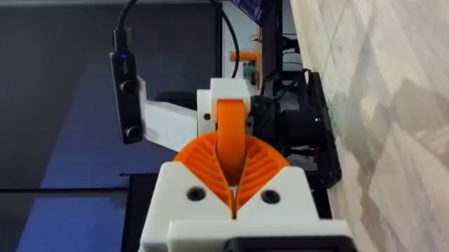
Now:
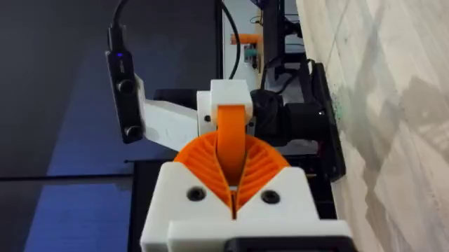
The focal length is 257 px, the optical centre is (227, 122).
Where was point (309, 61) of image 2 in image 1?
[306, 70]
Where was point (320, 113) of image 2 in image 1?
[316, 120]
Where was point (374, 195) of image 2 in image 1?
[368, 197]
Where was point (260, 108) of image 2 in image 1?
[258, 109]
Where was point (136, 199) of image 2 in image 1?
[130, 213]
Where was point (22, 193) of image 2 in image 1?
[13, 206]
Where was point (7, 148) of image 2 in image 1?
[2, 158]
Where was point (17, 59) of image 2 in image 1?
[18, 70]
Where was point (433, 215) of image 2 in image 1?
[425, 210]
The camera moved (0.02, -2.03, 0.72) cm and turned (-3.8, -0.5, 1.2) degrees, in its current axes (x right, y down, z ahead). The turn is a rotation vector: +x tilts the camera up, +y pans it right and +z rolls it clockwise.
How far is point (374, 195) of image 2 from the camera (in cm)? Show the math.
Same point in image 1: (368, 197)
Lens distortion: small
Corrected for the turn = (368, 197) rotated by (3.8, 0.5, -1.2) degrees = (370, 176)
Shift in y = 176 − 195 = -19 px
Pixels from centre = 176 − 122 = 54 px
Depth = (focal length × move down − pixels from centre × move ahead) ÷ shift = (257 × (-2.03) − 54 × 0.72) ÷ (-19) = (-521.71 − 38.88) ÷ (-19) = -560.59 ÷ (-19) = 29.5 cm
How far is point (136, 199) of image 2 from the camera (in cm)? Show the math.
Same point in image 1: (130, 213)
Lens distortion: small
Corrected for the turn = (130, 213) rotated by (3.8, 0.5, -1.2) degrees = (136, 196)
Shift in y = 196 − 199 = -3 px, too small to triangulate
Depth by eye ≈ 174.4 cm
